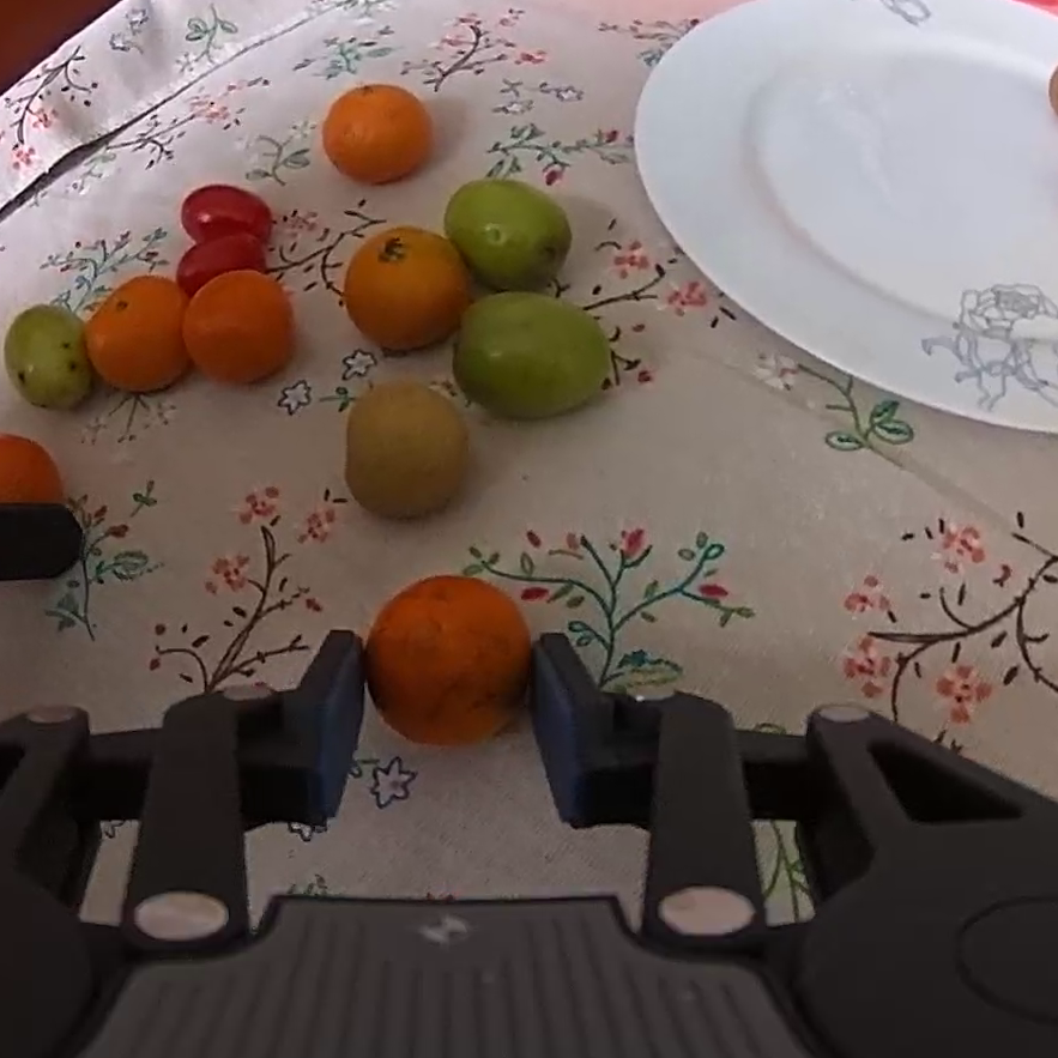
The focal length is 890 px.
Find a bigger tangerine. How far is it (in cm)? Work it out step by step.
Location: (237, 327)
Opposite edges: (238, 271), (238, 382)
Size in the image = 382 − 271 = 111 px
Real size ≈ 2.9 cm
Distance from the camera = focal length × real size / size in the image = 890 × 2.9 / 111 = 23.3 cm
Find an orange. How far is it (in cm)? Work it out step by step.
Location: (451, 652)
Opposite edges: (448, 576), (448, 744)
Size in the image = 744 − 576 = 168 px
Real size ≈ 2.7 cm
Distance from the camera = focal length × real size / size in the image = 890 × 2.7 / 168 = 14.3 cm
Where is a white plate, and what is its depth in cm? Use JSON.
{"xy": [857, 155], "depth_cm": 23.0}
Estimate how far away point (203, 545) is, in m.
0.208
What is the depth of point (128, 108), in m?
0.342
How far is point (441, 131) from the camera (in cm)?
27.9
